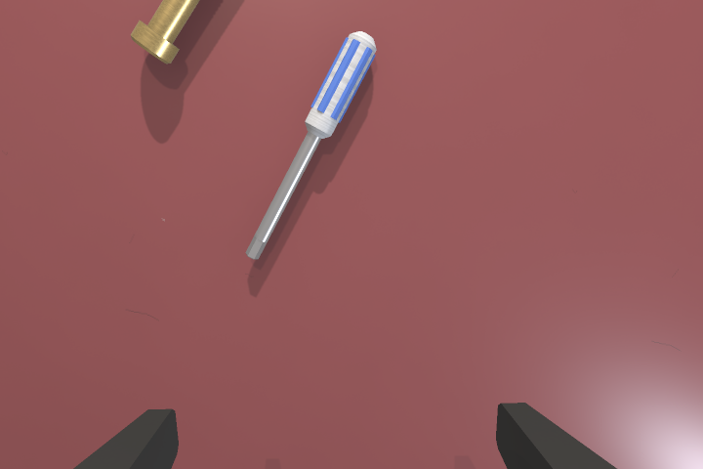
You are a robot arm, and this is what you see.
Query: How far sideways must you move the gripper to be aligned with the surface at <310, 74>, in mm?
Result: 10 mm to the left, approximately.
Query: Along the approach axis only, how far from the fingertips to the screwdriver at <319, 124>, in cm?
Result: Roughly 9.5 cm ahead of the tips.
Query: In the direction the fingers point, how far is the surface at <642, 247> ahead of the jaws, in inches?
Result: Something like 4.4 in.
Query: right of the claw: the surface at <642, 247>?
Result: Yes
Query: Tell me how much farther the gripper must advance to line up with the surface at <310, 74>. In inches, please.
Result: The surface at <310, 74> is 4.3 in ahead.
